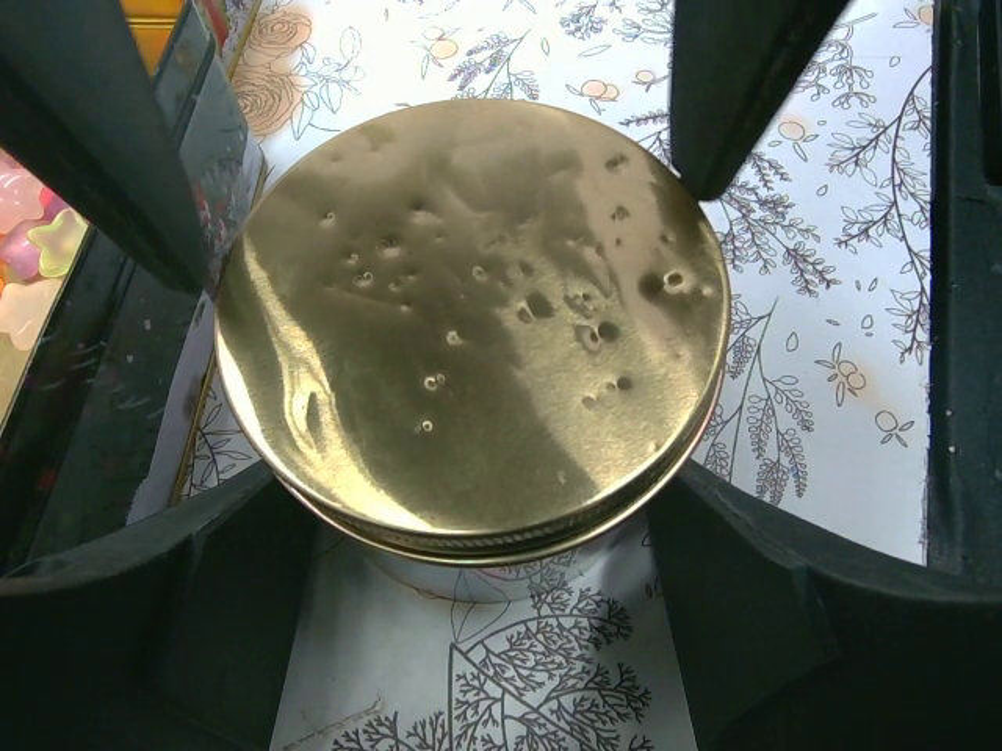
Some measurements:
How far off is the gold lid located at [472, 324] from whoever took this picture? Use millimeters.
about 93 millimeters
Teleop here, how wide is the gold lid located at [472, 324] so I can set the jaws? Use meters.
about 0.078 meters
